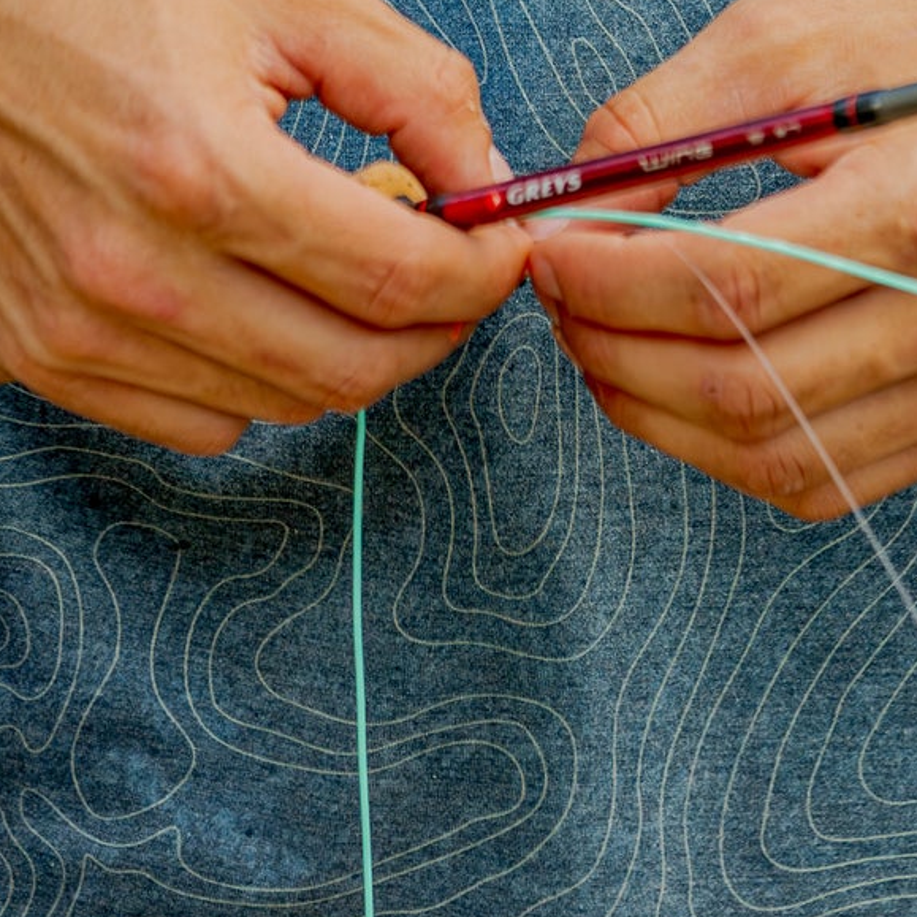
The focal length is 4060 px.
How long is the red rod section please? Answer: Based on the photo, the length of the red rod section is estimated at 8.4cm.
